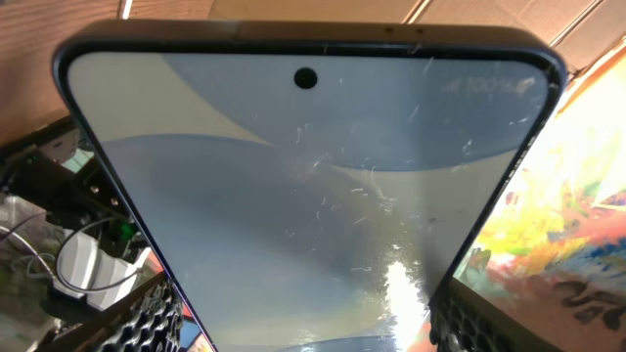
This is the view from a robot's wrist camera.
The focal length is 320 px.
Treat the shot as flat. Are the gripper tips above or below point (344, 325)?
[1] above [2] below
[1]
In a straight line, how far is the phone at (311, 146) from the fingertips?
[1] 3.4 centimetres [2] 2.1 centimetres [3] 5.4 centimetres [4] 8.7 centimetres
[3]
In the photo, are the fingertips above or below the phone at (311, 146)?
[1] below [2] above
[1]
